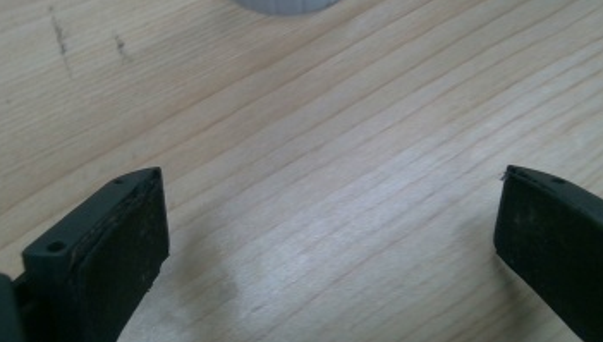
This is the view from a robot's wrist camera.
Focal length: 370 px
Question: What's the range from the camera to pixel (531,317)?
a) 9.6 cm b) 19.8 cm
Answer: a) 9.6 cm

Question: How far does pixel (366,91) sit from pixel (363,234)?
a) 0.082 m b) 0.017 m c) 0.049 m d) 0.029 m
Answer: c) 0.049 m

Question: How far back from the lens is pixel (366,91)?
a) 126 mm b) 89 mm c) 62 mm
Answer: a) 126 mm

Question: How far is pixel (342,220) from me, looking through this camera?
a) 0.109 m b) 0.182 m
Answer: a) 0.109 m

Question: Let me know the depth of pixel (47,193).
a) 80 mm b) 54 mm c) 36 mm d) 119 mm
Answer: d) 119 mm

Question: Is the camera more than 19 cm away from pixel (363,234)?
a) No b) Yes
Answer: a) No

